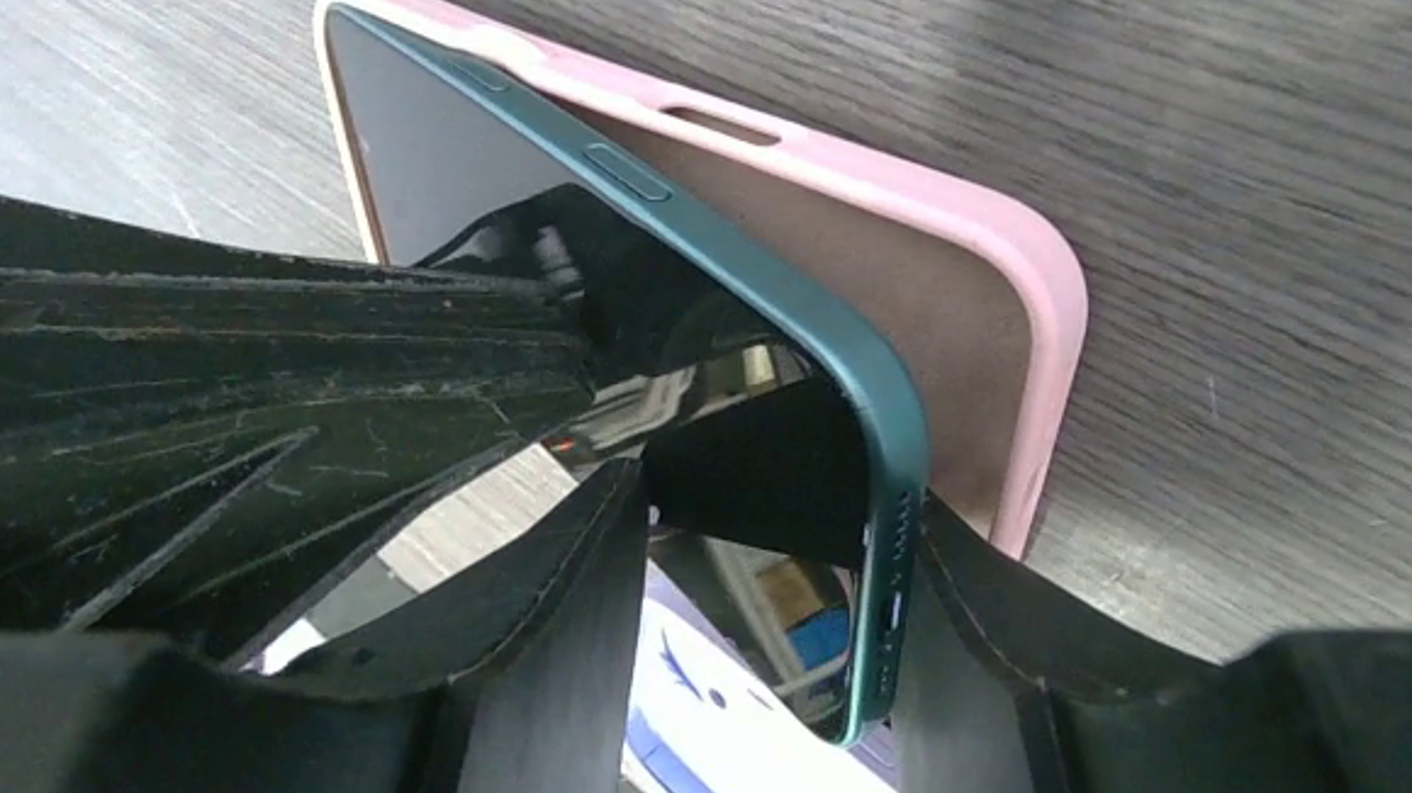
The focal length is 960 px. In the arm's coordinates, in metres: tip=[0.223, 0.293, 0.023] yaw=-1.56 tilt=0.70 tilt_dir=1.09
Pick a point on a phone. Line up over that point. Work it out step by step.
Phone: pixel (770, 417)
Where the gripper would land: (759, 488)
Error right in the image ≈ 0.012 m
Error up in the image ≈ 0.026 m
Image right, in the arm's axes = (cos(yaw), sin(yaw)) = (cos(-1.56), sin(-1.56)) = (0.011, -1.000)
Image up, in the arm's axes = (-sin(yaw), cos(yaw)) = (1.000, 0.011)
Move = error right × image right + error up × image up = 0.012 × (0.011, -1.000) + 0.026 × (1.000, 0.011) = (0.026, -0.012) m
Target = tip + move = (0.223, 0.293) + (0.026, -0.012) = (0.249, 0.281) m
Distance to move = √(0.026² + (-0.012)²) = 0.029 m
Lined up to begin with (within 0.02 m)? 0.029 ≥ 0.02, so no
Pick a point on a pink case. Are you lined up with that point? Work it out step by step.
Pink case: pixel (955, 266)
Where the gripper would land: (759, 488)
Error right in the image ≈ 0.026 m
Error up in the image ≈ 0.044 m
Image right, in the arm's axes = (cos(yaw), sin(yaw)) = (cos(-1.56), sin(-1.56)) = (0.011, -1.000)
Image up, in the arm's axes = (-sin(yaw), cos(yaw)) = (1.000, 0.011)
Move = error right × image right + error up × image up = 0.026 × (0.011, -1.000) + 0.044 × (1.000, 0.011) = (0.044, -0.026) m
Target = tip + move = (0.223, 0.293) + (0.044, -0.026) = (0.267, 0.267) m
Distance to move = √(0.044² + (-0.026)²) = 0.051 m
Lined up (within 0.02 m)? 0.051 ≥ 0.02, so no
